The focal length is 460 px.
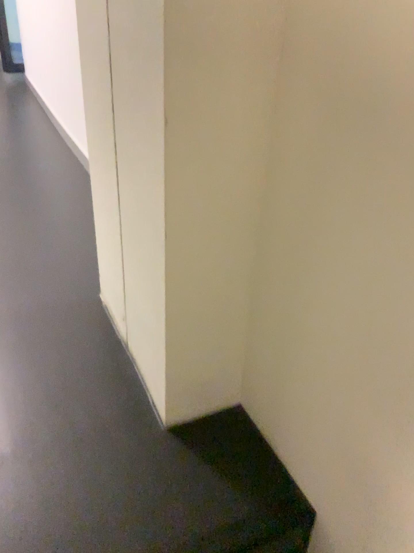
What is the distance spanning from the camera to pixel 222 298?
0.89 metres

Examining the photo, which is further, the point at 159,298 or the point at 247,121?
the point at 159,298

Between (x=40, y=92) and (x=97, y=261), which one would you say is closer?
(x=97, y=261)

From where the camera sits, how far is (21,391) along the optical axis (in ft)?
3.56

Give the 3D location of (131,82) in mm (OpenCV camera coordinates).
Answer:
(-126, -319, 784)

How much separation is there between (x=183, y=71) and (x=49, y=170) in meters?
2.01

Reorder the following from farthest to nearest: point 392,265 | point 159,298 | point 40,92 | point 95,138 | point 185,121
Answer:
point 40,92, point 95,138, point 159,298, point 185,121, point 392,265

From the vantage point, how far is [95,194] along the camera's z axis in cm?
119

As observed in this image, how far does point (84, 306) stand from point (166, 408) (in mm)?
546

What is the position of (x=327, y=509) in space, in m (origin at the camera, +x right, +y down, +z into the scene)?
(0.21, 0.42, 0.82)

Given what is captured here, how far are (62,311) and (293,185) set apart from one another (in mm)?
894

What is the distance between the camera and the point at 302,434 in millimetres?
851

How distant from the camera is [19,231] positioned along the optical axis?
1857 millimetres

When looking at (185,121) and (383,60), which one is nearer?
(383,60)

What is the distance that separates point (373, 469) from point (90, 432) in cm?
59

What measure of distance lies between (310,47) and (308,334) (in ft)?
1.43

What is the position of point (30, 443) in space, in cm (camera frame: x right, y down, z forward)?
(-37, 36, 97)

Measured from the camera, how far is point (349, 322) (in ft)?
2.20

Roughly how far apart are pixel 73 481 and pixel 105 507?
3.5 inches

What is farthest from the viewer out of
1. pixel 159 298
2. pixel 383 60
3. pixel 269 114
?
pixel 159 298

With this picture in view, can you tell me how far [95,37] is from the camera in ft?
3.05

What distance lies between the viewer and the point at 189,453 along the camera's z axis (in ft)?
3.17

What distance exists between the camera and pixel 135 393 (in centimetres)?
109
